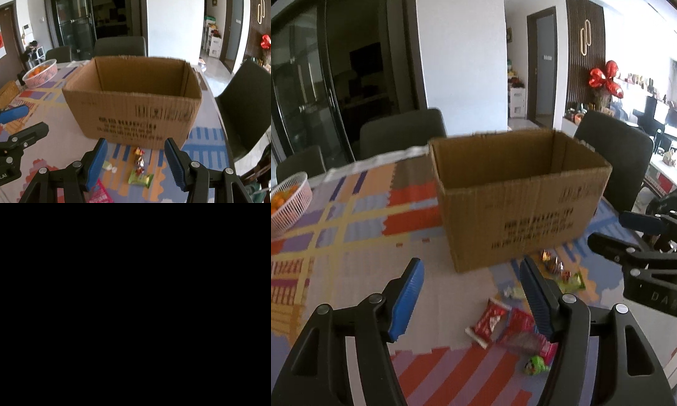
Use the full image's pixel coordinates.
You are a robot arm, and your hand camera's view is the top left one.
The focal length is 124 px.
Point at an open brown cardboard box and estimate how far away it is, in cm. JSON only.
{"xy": [134, 105], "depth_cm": 17.3}
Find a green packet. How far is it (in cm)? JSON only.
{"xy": [141, 179], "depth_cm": 19.8}
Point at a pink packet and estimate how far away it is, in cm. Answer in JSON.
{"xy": [99, 197], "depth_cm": 17.1}
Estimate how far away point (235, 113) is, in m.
0.53
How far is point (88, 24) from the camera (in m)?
1.32
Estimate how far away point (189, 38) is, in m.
1.09
